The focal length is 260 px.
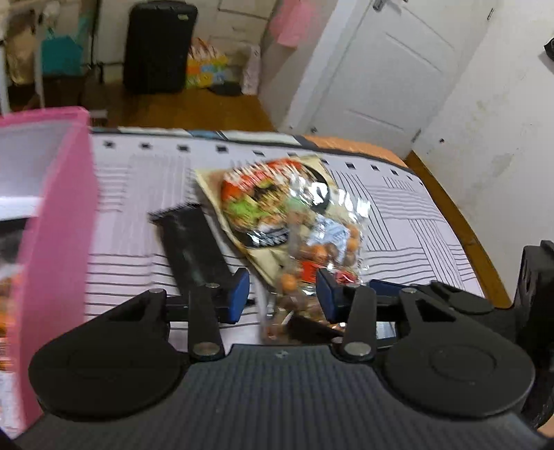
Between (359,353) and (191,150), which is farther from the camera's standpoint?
(191,150)

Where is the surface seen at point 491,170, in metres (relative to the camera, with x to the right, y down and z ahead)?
(1.198, -0.247, 1.086)

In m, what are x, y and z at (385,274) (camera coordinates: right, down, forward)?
(0.126, 0.073, 0.286)

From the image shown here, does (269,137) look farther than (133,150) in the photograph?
Yes

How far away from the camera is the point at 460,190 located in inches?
51.10

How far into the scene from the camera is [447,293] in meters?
0.18

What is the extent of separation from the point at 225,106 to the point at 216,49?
0.41 m

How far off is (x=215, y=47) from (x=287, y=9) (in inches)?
20.53

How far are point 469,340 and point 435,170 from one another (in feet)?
5.70

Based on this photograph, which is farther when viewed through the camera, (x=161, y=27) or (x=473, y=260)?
(x=473, y=260)

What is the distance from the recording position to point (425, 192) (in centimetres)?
49.1

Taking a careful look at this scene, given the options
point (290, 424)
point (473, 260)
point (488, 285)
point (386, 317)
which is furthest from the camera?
point (473, 260)

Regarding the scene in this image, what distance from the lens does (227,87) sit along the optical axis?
4.772ft

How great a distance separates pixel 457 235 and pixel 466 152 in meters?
0.50

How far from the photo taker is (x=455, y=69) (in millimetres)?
1121

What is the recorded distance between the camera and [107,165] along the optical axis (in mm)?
265

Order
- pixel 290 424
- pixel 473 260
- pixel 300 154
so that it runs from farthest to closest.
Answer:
pixel 473 260, pixel 300 154, pixel 290 424

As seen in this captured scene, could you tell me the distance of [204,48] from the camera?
1.26m

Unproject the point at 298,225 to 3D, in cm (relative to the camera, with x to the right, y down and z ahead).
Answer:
(1.7, 1.0, 22.8)

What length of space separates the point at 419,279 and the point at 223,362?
32.0cm

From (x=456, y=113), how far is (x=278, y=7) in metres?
1.25

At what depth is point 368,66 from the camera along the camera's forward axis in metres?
1.06

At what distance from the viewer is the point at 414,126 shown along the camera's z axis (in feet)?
4.73
